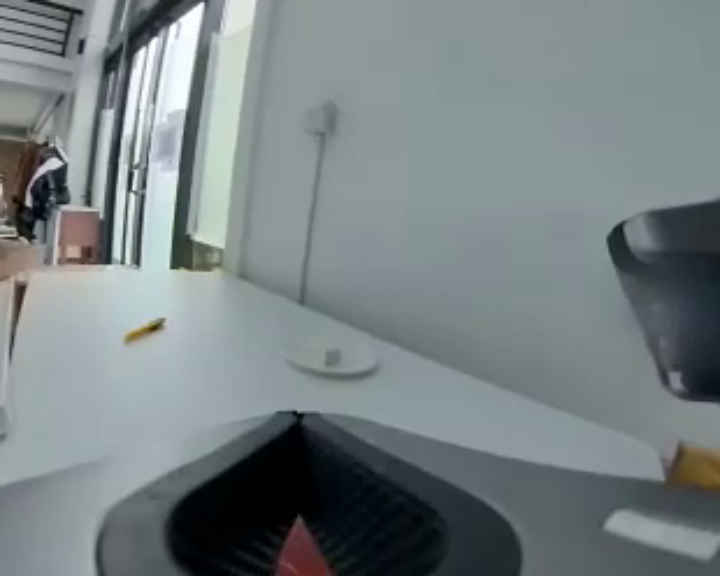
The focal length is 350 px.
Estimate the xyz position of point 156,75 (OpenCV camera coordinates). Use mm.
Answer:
(-1564, -1693, 2154)

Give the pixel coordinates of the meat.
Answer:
(298, 556)

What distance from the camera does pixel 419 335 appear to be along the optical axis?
2.641 ft

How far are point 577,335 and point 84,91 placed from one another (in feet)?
14.491

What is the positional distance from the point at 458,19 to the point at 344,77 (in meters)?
0.336

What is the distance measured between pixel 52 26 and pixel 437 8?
472.2 cm

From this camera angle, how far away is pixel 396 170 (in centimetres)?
80.5

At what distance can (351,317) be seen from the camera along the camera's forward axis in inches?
35.51

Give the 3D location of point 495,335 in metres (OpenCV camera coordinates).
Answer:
(0.277, 0.098, 0.712)

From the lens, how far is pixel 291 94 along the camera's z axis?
3.189ft

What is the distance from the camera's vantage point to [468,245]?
73.1 cm

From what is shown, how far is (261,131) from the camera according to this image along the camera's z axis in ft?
3.450

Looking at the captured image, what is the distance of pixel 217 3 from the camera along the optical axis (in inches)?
67.06

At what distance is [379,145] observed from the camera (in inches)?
32.55

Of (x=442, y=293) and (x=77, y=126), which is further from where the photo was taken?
(x=77, y=126)

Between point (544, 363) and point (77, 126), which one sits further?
point (77, 126)

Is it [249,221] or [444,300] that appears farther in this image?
[249,221]

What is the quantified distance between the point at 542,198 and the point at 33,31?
5.117 metres
